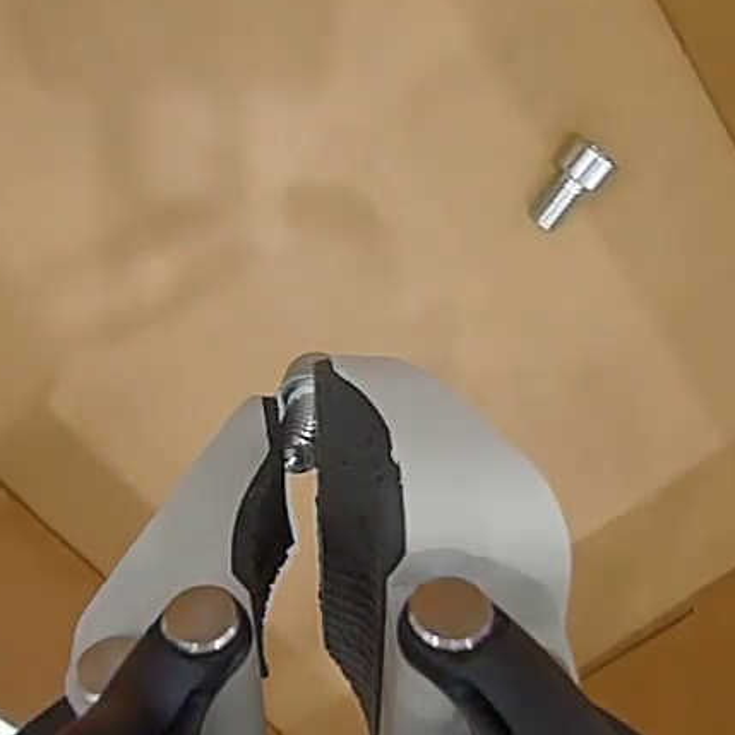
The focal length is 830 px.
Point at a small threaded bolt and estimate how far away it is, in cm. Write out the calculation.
Position in the image: (583, 167)
Endpoints: (531, 216), (600, 147)
Apparent size = √((600 − 531)² + (216 − 147)²) = 98 px
Real size ≈ 2.2 cm
Depth = focal length × real size ÷ apparent size = 830 × 2.2 ÷ 98 = 18.6 cm
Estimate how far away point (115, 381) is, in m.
0.21
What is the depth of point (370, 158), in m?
0.19
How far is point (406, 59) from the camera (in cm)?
18.3
